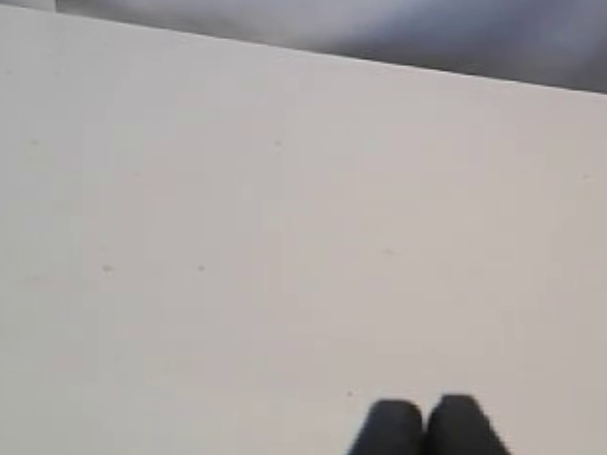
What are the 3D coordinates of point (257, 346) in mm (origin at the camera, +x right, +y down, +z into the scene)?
(-20, 51, 412)

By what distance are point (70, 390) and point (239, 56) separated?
0.344 m

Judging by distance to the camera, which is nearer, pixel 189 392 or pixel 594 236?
pixel 189 392

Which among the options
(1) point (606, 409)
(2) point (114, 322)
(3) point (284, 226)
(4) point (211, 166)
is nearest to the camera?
(1) point (606, 409)

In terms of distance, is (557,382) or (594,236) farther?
(594,236)

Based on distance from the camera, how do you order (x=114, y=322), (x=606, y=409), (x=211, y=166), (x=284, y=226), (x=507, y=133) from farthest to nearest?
(x=507, y=133) > (x=211, y=166) > (x=284, y=226) > (x=114, y=322) > (x=606, y=409)

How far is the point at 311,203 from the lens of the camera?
0.513 m

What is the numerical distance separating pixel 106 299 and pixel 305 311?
8.7 centimetres

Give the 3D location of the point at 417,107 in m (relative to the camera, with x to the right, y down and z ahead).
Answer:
(0.075, -0.080, 0.624)

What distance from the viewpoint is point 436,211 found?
20.17 inches

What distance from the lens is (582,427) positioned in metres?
0.376

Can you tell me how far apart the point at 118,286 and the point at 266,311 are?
68mm

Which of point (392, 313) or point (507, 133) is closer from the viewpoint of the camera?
point (392, 313)

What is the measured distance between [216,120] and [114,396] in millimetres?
245

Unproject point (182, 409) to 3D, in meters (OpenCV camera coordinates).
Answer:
(-0.047, 0.071, 0.378)

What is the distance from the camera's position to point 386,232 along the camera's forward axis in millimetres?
493

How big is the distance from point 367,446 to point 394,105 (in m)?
0.535

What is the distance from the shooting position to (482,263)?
0.473 metres

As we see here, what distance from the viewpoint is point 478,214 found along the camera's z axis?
512mm

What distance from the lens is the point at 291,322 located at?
0.426m

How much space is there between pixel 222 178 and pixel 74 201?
7.8 cm

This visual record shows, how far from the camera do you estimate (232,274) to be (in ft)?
1.490

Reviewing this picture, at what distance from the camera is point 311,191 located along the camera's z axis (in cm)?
52.3
